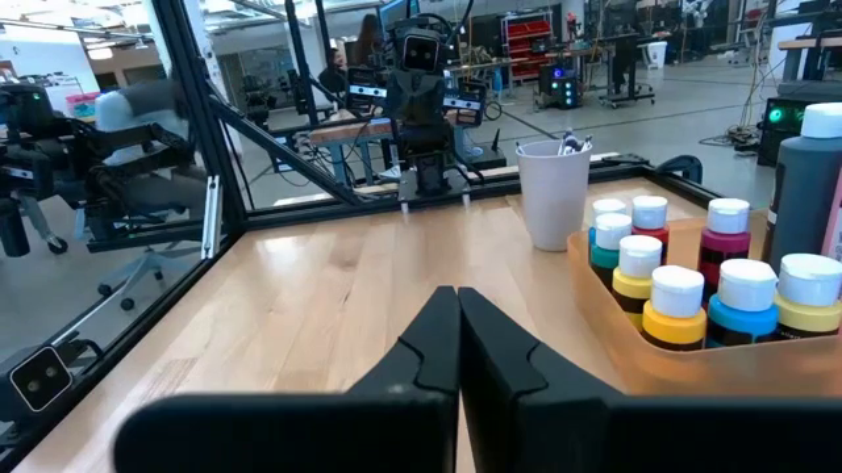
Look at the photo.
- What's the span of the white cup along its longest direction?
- roughly 13.6 centimeters
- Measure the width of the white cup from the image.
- roughly 7.5 centimeters
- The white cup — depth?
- roughly 49.5 centimeters
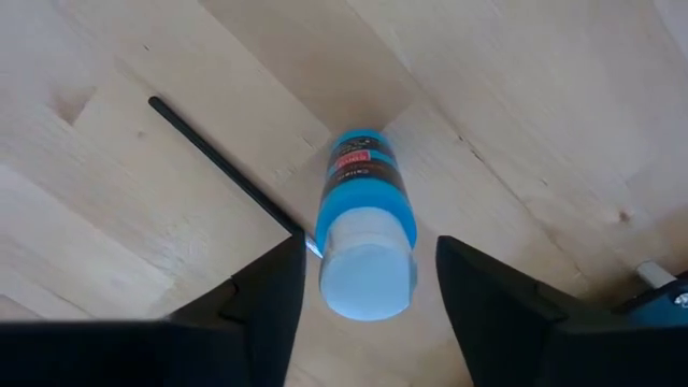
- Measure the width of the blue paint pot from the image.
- roughly 3.3 centimeters
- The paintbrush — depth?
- roughly 18.5 centimeters
